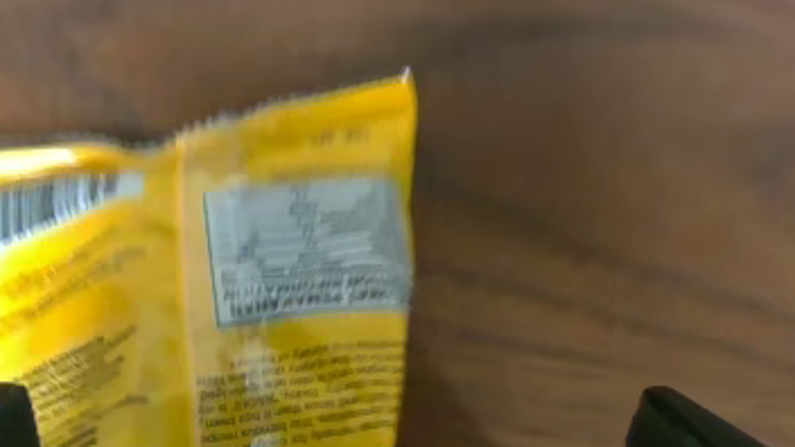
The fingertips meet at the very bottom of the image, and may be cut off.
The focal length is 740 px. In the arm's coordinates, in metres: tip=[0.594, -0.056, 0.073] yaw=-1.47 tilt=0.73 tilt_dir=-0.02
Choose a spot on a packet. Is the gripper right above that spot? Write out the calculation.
Packet: at (181, 269)
Spot straight below the gripper: (300, 409)
Gap right in the picture ≈ -0.022 m
Gap up in the picture ≈ 0.024 m
Picture right, in the arm's axes = (cos(yaw), sin(yaw)) = (cos(-1.47), sin(-1.47)) = (0.101, -0.995)
Picture up, in the arm's axes = (-sin(yaw), cos(yaw)) = (0.995, 0.101)
Move = gap right × picture right + gap up × picture up = -0.022 × (0.101, -0.995) + 0.024 × (0.995, 0.101) = (0.022, 0.024) m
Target = tip + move = (0.594, -0.056) + (0.022, 0.024) = (0.616, -0.032) m
Length of the move = √(0.022² + 0.024²) = 0.033 m
Lined up (within 0.02 m)? 0.033 ≥ 0.02, so no
